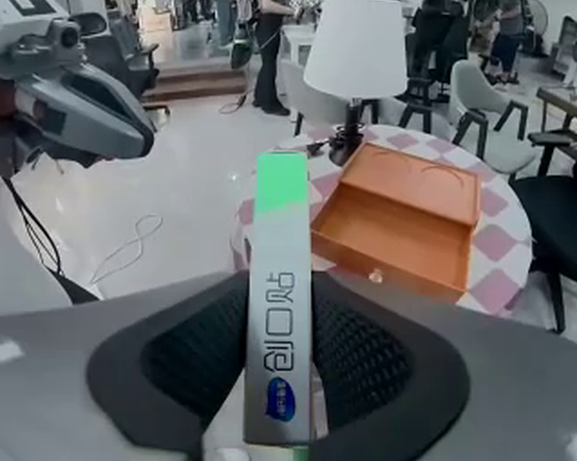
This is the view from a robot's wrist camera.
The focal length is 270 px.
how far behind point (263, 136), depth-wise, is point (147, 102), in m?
Just about 0.53m.

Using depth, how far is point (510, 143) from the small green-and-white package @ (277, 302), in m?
Around 1.67m, point to point.

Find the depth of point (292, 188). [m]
It's about 0.10m away.

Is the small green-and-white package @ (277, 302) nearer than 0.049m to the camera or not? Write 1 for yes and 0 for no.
0

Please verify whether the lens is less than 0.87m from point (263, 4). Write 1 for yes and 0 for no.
0

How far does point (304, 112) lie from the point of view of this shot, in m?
Roughly 1.31m from the viewpoint.

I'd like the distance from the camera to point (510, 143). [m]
Its depth is about 1.18m.

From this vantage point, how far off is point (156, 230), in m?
Somewhere near 1.48m.

